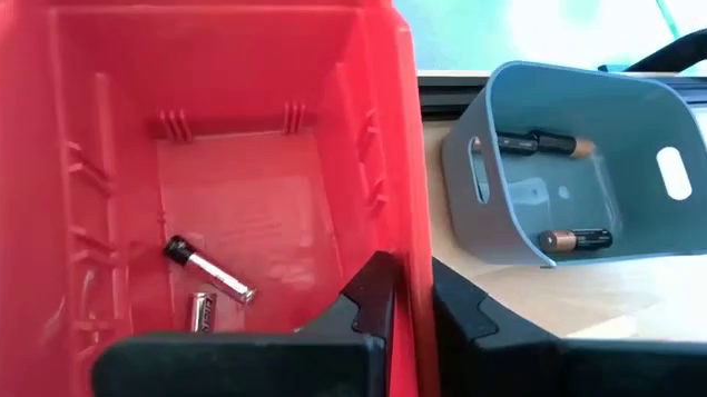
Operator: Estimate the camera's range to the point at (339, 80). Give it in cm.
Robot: around 14.0 centimeters
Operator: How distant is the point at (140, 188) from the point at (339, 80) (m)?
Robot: around 0.088 meters
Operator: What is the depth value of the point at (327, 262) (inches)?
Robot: around 6.4 inches
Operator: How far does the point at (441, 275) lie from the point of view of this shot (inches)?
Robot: around 3.3 inches
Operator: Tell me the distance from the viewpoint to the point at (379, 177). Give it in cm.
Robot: around 11.0 centimeters
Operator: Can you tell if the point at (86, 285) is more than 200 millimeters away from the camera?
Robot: nope
